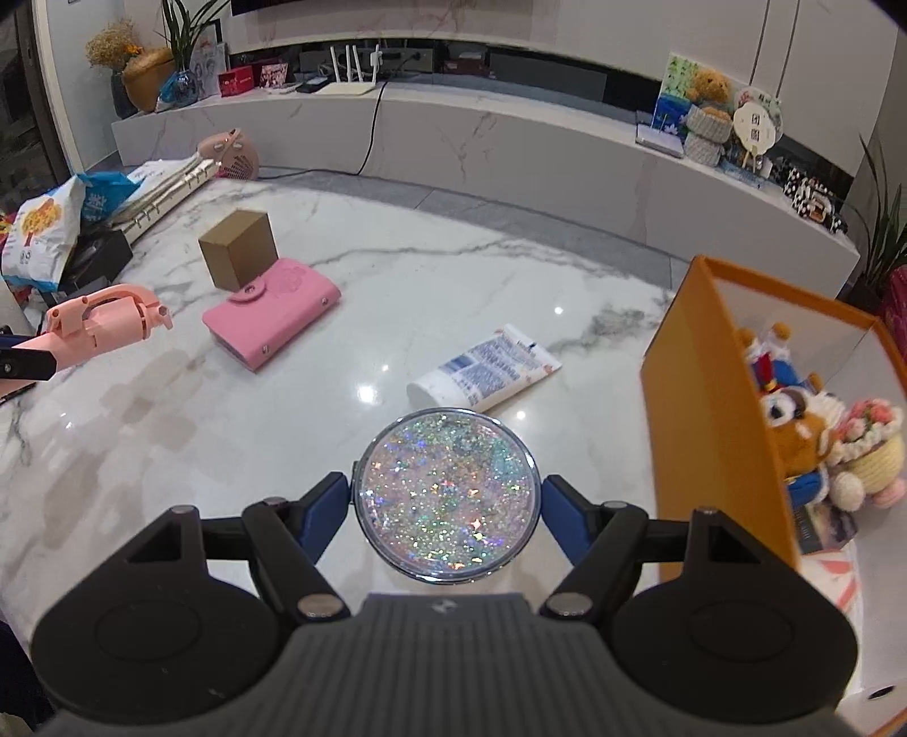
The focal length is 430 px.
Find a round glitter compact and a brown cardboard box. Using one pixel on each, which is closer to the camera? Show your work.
Round glitter compact: at (445, 499), depth ≈ 13.1 cm
Brown cardboard box: at (241, 250), depth ≈ 32.9 cm
Comparison: 13.1 < 32.9
Closer: round glitter compact
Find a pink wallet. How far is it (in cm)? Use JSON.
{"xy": [272, 318], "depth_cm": 31.0}
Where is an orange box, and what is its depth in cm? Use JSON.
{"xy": [709, 409], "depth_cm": 19.9}
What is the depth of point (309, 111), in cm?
118.1
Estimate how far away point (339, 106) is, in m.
1.141
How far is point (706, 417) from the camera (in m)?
0.201
